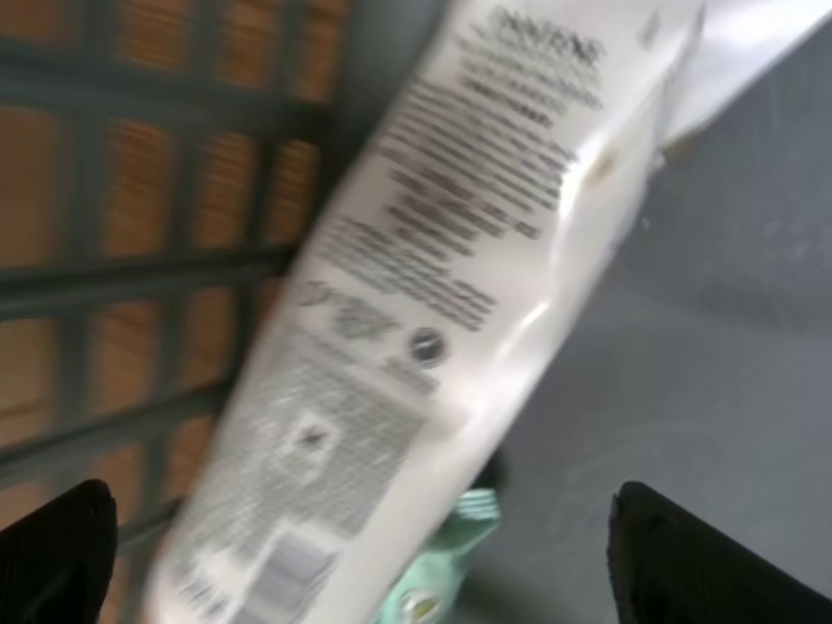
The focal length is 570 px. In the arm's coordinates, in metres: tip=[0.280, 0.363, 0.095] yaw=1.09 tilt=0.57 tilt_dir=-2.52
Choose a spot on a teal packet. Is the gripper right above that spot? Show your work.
Teal packet: pixel (425, 591)
Going straight down, the gripper lands at: (410, 456)
Gap right in the picture ~ -0.005 m, ignoring height (the point only appears right of the landing spot because of the viewpoint)
Gap up in the picture ~ -0.050 m
Picture right, in the arm's axes = (cos(yaw), sin(yaw)) = (cos(1.09), sin(1.09)) = (0.462, 0.887)
Picture up, in the arm's axes = (-sin(yaw), cos(yaw)) = (-0.887, 0.462)
Move = gap right * picture right + gap up * picture up = -0.005 * (0.462, 0.887) + (-0.050) * (-0.887, 0.462) = (0.042, -0.028) m
Goal = tip + move = (0.280, 0.363) + (0.042, -0.028) = (0.322, 0.335) m
Distance to move = sqrt(0.042**2 + (-0.028)**2) = 0.050 m
Lined up (within 0.02 m)? 0.050 >= 0.02, so no
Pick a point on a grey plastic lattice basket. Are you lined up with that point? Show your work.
Grey plastic lattice basket: pixel (63, 148)
Going straight down, the gripper lands at: (410, 456)
Gap right in the picture ~ -0.048 m
Gap up in the picture ~ 0.060 m
Picture right, in the arm's axes = (cos(yaw), sin(yaw)) = (cos(1.09), sin(1.09)) = (0.462, 0.887)
Picture up, in the arm's axes = (-sin(yaw), cos(yaw)) = (-0.887, 0.462)
Move = gap right * picture right + gap up * picture up = -0.048 * (0.462, 0.887) + 0.060 * (-0.887, 0.462) = (-0.075, -0.015) m
Goal = tip + move = (0.280, 0.363) + (-0.075, -0.015) = (0.205, 0.348) m
Distance to move = sqrt((-0.075)**2 + (-0.015)**2) = 0.076 m
Lined up (within 0.02 m)? 0.076 >= 0.02, so no
